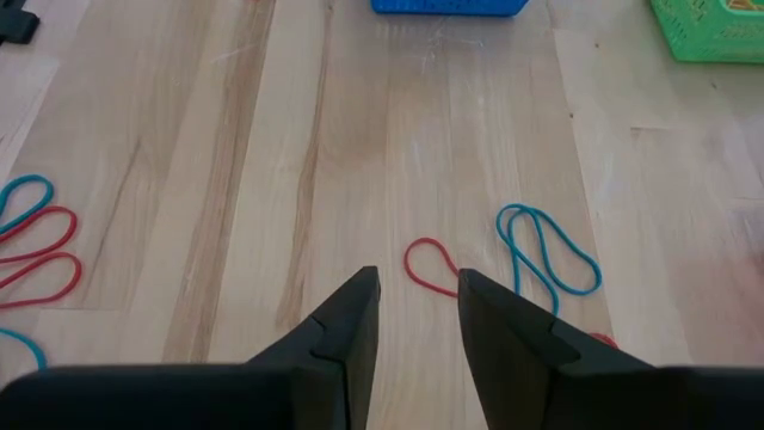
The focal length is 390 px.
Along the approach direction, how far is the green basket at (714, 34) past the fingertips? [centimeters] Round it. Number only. 23
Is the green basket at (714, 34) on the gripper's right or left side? right
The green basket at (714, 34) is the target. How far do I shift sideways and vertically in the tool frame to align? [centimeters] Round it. 24 to the right; 8 up
